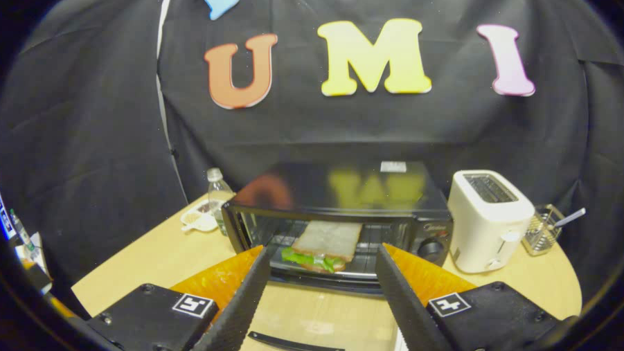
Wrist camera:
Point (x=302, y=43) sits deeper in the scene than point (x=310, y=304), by 30.3 centimeters.
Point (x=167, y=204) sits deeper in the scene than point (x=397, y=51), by 37.4 centimeters.
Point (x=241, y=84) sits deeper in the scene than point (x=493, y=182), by 35.3 centimeters.
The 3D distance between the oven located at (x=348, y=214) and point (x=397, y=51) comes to 60.6 centimeters.
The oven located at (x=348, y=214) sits 29.0 centimeters from the camera.
